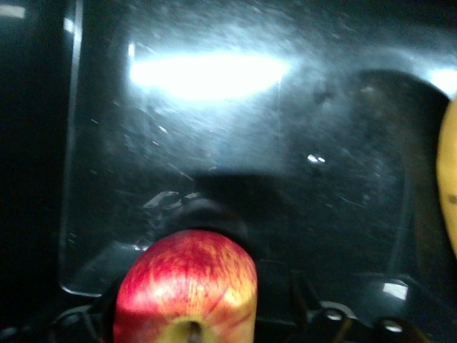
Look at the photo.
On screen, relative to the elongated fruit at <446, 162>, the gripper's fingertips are lower.
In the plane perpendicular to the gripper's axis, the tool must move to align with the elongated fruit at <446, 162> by 13.4 centimeters to the right and 6.9 centimeters up.
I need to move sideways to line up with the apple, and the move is 0.7 centimeters to the left.
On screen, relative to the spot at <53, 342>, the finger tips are higher.
